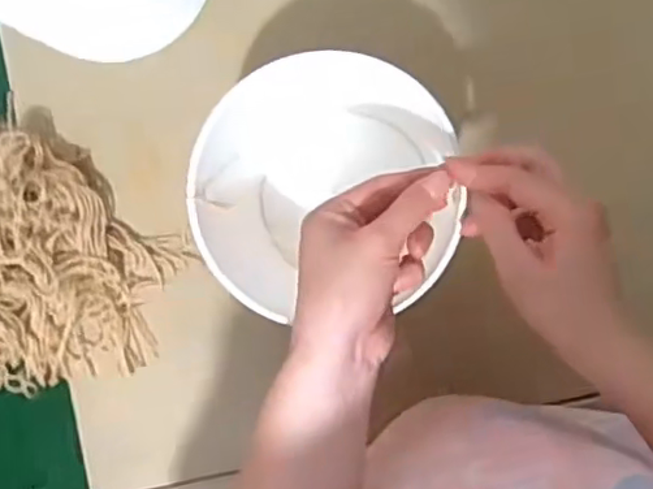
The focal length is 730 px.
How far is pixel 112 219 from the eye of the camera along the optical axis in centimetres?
58.4

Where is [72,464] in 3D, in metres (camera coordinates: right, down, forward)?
(-0.193, 0.170, 0.613)

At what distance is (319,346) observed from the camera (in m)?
0.36

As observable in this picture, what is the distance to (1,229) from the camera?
56.7 centimetres

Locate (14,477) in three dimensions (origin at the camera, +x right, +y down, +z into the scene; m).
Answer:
(-0.238, 0.180, 0.620)

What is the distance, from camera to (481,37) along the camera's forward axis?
609mm

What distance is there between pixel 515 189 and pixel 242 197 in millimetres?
247

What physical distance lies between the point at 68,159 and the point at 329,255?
0.30 m

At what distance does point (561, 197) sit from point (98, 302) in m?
0.37

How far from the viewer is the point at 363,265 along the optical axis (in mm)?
367

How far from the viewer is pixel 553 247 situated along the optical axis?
1.194 ft

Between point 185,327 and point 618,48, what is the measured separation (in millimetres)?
416

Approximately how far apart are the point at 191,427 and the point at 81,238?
16.8 cm

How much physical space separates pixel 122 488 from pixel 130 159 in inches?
10.12

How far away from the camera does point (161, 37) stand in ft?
1.88

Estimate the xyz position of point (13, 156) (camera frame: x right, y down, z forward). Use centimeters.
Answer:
(-22.1, -6.5, 56.1)

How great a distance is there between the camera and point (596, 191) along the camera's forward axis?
0.59 m

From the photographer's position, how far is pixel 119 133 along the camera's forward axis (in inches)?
23.48
